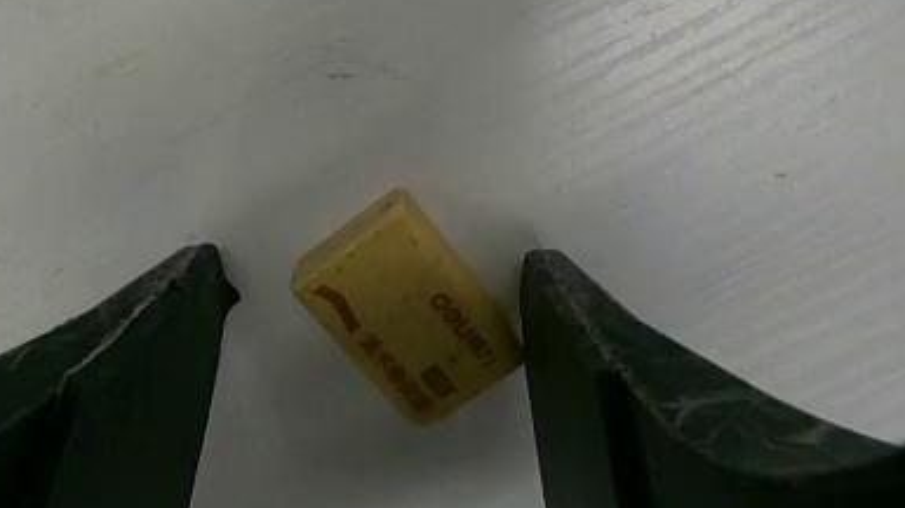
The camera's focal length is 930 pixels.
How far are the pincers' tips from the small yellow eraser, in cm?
roughly 1.0 centimetres
